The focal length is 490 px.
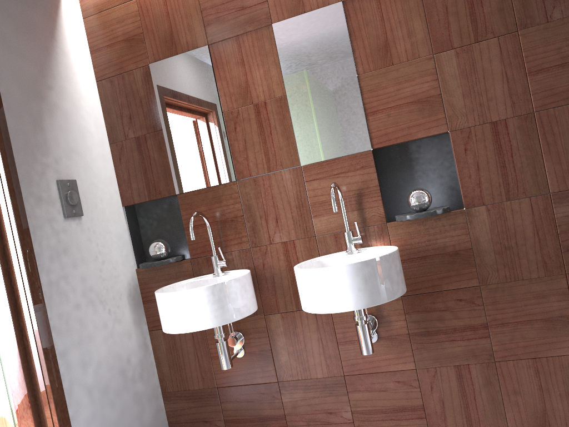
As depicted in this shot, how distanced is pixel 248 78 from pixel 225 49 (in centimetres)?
18

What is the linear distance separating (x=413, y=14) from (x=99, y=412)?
2.09 m

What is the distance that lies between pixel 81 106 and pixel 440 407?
82.6 inches

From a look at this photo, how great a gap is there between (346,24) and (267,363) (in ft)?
5.08

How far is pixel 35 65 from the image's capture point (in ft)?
6.82

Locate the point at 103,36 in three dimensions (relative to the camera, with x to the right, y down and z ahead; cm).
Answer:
(-89, -87, 242)

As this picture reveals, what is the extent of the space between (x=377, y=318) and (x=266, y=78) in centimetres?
116

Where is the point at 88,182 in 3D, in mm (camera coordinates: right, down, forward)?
(-899, -141, 2255)

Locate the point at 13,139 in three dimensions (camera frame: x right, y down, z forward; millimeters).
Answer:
(-1043, -283, 1893)

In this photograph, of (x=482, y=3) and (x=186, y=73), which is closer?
(x=482, y=3)

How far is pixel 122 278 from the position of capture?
2359 mm

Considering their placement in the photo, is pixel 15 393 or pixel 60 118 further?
pixel 60 118

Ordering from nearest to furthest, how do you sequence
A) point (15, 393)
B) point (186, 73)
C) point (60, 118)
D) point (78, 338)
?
point (15, 393) < point (78, 338) < point (60, 118) < point (186, 73)

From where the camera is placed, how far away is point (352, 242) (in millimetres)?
2075

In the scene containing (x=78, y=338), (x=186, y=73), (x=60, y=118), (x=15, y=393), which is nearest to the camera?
(x=15, y=393)

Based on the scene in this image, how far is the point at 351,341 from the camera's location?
2.17 metres

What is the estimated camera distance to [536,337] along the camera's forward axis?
6.41ft

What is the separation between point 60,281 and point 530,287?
1.87 m

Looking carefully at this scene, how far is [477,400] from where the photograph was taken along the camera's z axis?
2036mm

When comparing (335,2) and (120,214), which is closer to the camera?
(335,2)

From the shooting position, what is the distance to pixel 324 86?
2119mm

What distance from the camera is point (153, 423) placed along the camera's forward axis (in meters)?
2.37

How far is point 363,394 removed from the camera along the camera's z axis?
2174mm
